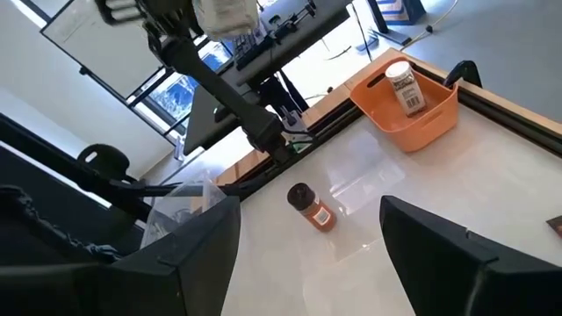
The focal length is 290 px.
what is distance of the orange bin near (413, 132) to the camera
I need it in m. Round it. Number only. 0.49
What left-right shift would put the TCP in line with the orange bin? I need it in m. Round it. right: 0.21
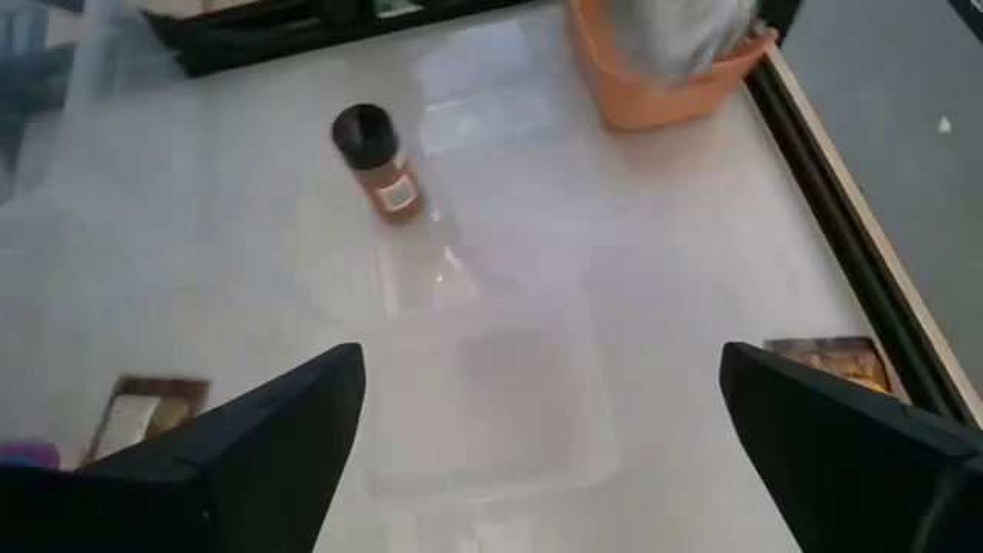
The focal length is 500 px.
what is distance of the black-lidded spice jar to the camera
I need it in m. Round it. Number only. 0.35
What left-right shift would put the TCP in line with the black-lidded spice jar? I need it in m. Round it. left: 0.11
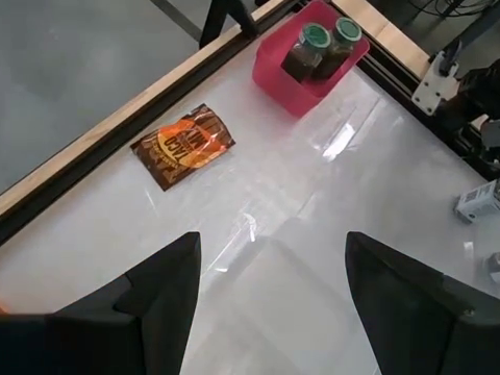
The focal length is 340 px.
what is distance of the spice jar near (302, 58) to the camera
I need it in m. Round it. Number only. 0.49
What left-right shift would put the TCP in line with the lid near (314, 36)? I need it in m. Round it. right: 0.08
